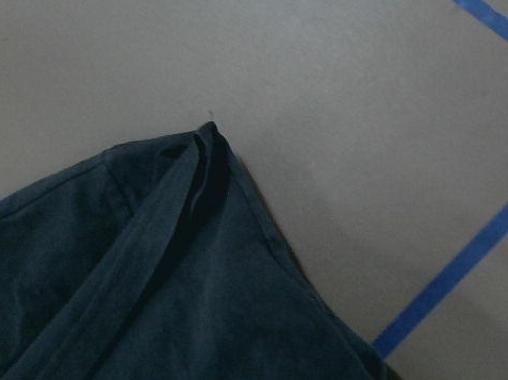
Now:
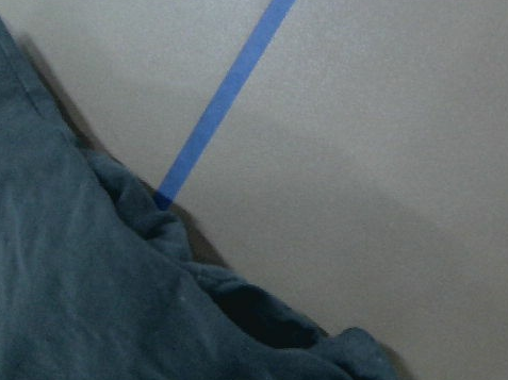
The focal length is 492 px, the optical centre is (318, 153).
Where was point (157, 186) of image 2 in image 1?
[368, 344]
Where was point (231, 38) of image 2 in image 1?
[458, 228]
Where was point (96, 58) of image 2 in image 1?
[314, 204]
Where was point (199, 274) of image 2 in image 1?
out of view
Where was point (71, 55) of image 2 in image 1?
[288, 194]
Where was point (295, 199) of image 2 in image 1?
out of view
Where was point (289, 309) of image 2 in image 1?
out of view
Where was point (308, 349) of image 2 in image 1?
out of view
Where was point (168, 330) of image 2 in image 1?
out of view
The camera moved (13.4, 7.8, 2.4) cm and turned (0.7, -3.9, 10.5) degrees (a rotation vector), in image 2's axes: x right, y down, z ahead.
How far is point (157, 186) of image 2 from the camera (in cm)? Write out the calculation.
Match in image 1: (368, 344)
Lens distortion: small
With the camera's turn undone = (368, 344) rotated by (-0.7, 3.9, -10.5) degrees = (438, 338)
Parallax in x = 438 - 157 = 281 px
Pixels from centre = 438 - 318 = 120 px
Depth = (focal length · move right - pixels from centre · move ahead) / parallax = (492 · 13.4 - 120 · 2.4) / 281 = (6592.8 - 288) / 281 = 6304.8 / 281 = 22.4 cm
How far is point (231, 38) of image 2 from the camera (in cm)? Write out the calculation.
Match in image 1: (458, 228)
Lens distortion: small
With the camera's turn undone = (458, 228) rotated by (-0.7, 3.9, -10.5) degrees = (507, 205)
Parallax in x = 507 - 231 = 276 px
Pixels from centre = 507 - 318 = 189 px
Depth = (focal length · move right - pixels from centre · move ahead) / parallax = (492 · 13.4 - 189 · 2.4) / 276 = (6592.8 - 453.6) / 276 = 6139.2 / 276 = 22.2 cm
